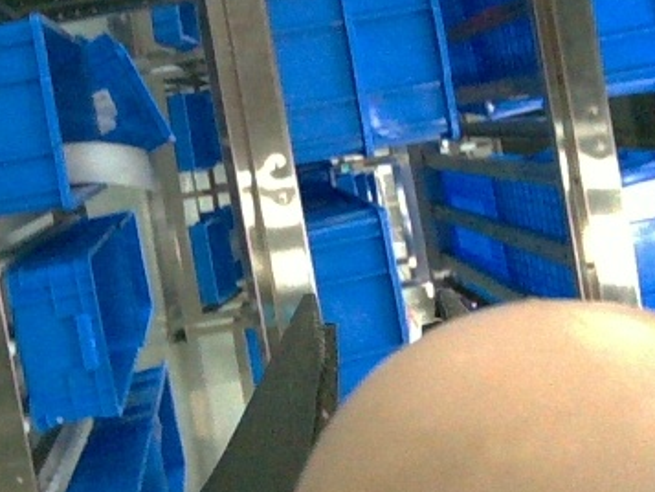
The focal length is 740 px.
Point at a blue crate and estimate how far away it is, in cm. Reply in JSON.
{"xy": [356, 32], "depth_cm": 133.3}
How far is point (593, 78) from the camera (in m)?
1.24
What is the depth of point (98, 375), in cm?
140.1
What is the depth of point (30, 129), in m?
1.31
